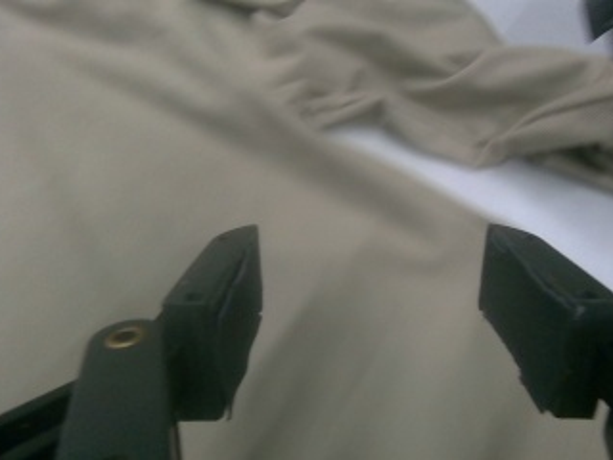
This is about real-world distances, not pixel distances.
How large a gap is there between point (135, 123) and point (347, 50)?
0.362 feet

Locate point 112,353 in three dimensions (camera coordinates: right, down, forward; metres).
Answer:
(-0.030, 0.019, 0.066)

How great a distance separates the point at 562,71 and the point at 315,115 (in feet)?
0.38

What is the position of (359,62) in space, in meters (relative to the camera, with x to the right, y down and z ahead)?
(0.027, -0.086, 0.212)

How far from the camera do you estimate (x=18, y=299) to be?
143 mm

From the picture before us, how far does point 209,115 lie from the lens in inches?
7.59

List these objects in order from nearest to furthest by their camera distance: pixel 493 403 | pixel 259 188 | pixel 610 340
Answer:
1. pixel 610 340
2. pixel 493 403
3. pixel 259 188

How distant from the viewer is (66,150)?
0.586 feet

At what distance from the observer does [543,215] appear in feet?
0.56

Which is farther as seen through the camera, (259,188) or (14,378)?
(259,188)

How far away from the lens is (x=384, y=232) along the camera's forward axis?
16.2 centimetres

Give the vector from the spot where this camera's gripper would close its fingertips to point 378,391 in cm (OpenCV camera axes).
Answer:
(0.6, 4.4, 1.8)

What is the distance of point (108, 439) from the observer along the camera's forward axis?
5.1 cm

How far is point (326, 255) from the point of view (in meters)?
0.16

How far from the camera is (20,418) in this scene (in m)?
0.06

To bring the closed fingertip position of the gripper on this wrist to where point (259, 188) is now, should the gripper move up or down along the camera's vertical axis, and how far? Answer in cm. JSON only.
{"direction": "up", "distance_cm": 2.4}

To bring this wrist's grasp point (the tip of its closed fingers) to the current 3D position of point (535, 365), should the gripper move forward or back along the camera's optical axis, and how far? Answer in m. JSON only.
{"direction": "back", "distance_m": 0.042}

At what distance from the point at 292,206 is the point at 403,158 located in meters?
0.06

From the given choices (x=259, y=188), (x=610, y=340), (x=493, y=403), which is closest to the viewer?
(x=610, y=340)

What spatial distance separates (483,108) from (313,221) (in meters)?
0.10

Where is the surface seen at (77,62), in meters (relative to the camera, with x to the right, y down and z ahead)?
(-0.110, -0.081, 0.206)

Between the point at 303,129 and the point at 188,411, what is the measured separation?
0.14 metres

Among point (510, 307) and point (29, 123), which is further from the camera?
point (29, 123)

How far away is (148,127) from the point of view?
0.19 metres

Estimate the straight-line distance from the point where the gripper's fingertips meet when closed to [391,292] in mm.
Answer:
42

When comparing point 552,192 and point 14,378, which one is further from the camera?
point 552,192

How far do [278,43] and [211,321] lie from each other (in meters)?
0.19
